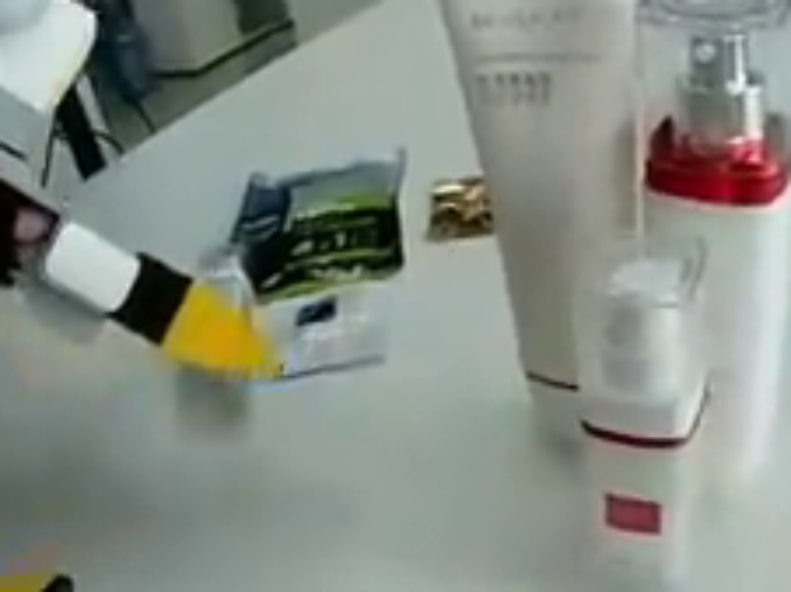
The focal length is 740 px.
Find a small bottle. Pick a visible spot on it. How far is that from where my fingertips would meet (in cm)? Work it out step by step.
Where the fingertips would meet: at (549, 549), depth ≈ 12.8 cm
Small bottle: at (645, 383), depth ≈ 16.0 cm
Ahead = object depth - fingertip depth = 16.0 - 12.8 = 3.2 cm
Right of the fingertips ≈ 2.4 cm
Down from the fingertips ≈ -2.5 cm
Total distance = sqrt(ahead^2 + right^2 + down^2) = sqrt(3.2^2 + 2.4^2 + (-2.5)^2) = 4.7 cm
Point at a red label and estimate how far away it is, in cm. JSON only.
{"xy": [621, 513], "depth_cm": 18.3}
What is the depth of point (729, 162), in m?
0.175
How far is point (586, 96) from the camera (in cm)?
19.6
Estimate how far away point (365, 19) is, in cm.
90.1
